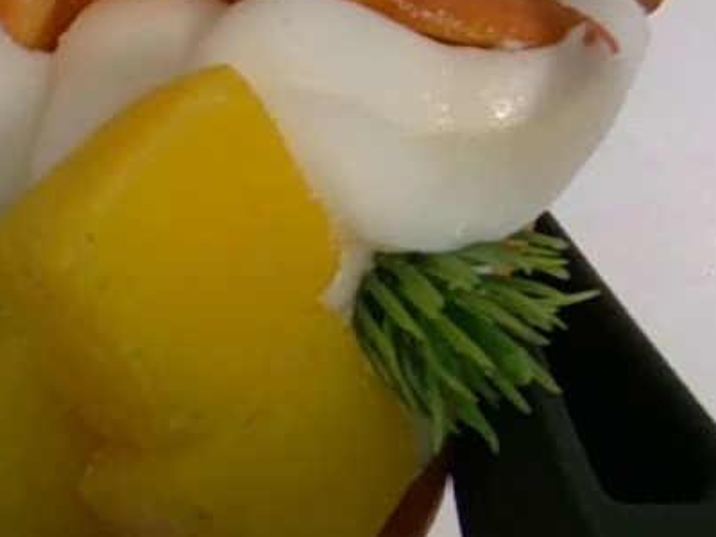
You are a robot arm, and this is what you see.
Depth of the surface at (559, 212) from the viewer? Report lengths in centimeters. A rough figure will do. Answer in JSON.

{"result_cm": 25}

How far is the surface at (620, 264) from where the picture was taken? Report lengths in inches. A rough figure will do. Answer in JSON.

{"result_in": 10}

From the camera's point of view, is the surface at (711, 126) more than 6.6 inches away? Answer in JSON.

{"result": true}

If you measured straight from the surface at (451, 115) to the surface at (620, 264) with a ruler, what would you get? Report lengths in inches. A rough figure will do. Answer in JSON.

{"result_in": 7}

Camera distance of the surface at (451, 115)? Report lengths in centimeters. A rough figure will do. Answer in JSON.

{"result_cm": 9}

